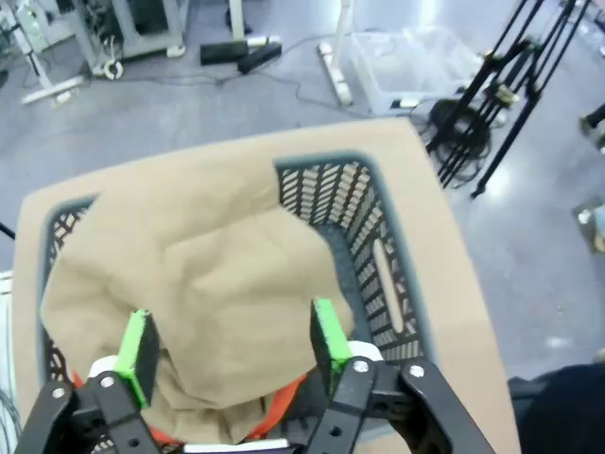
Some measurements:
Q1. Please report the distance between the lens and point (109,83).
[A] 1.622 m
[B] 3.195 m
A1. [A]

Q2. What's the depth of point (469,282) in this frame?
[A] 0.197 m
[B] 0.369 m
A2. [B]

Q3. Quick check: how far is point (371,57) from point (110,415)?
[A] 2.020 m
[B] 3.817 m
A3. [A]

Q4. what is distance of point (58,285) to the camera
[A] 0.198 m
[B] 0.121 m
A4. [A]

Q5. Say the depth of point (297,229).
[A] 1.158 m
[B] 0.241 m
[C] 0.110 m
[D] 0.528 m
A5. [B]

Q6. i need the depth for point (110,415)
[A] 0.044 m
[B] 0.071 m
A6. [B]

